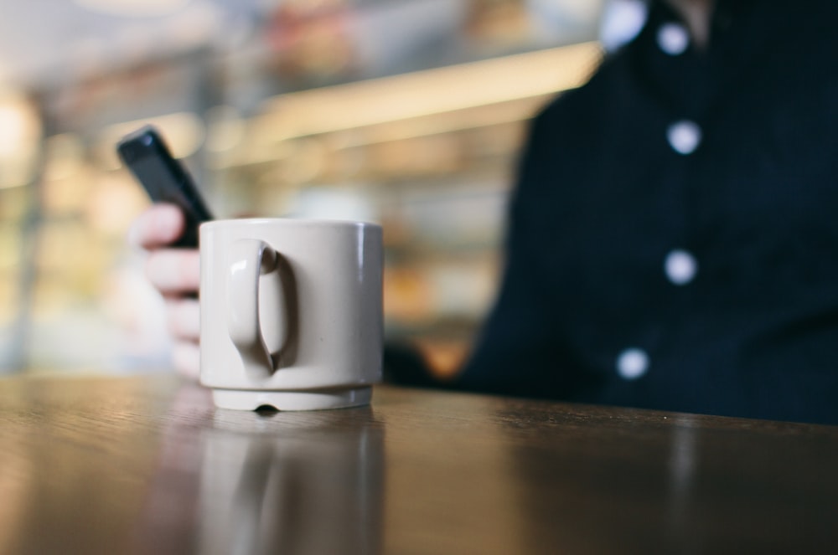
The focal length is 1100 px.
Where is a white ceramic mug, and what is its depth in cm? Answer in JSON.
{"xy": [291, 312], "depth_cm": 50.6}
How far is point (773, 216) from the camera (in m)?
0.743
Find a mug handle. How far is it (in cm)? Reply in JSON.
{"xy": [247, 304], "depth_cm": 48.3}
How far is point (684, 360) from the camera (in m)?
0.721
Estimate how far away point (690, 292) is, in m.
0.761
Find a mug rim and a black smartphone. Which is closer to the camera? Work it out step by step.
Mug rim: at (289, 221), depth ≈ 50.8 cm
Black smartphone: at (164, 178), depth ≈ 58.8 cm
Comparison: 50.8 < 58.8
Closer: mug rim
